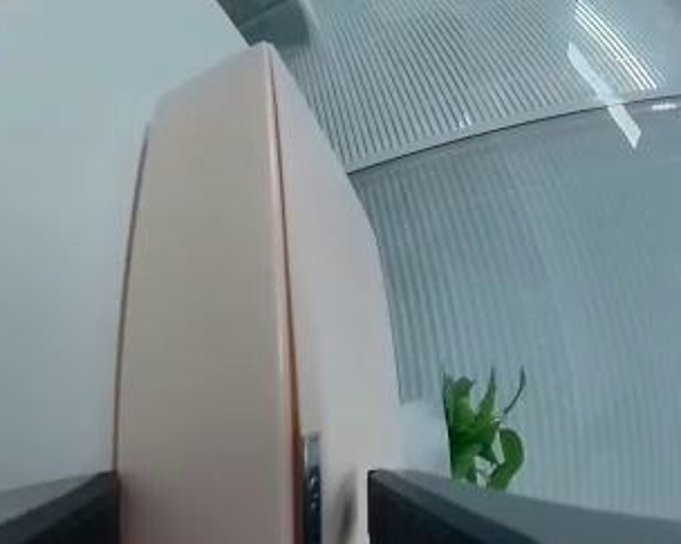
From this vantage point, how far off is the surface at <43, 209>? Reply in plain English.
Around 8.2 cm.

From this vantage point, how far off is the surface at <397, 224>? Reply in plain English.
Around 82.6 cm.

From this vantage point, how far off is the surface at <77, 448>? Reply in plain English.
Around 7.3 cm.

From this vantage point, how far off is the surface at <41, 451>? Reply in plain English.
Around 6.2 cm.

From this vantage point, how far off is the surface at <467, 139>? Reply in plain English.
Around 84.5 cm.

From this vantage point, how far off is the surface at <99, 363>? Reply in plain English.
Around 9.0 cm.

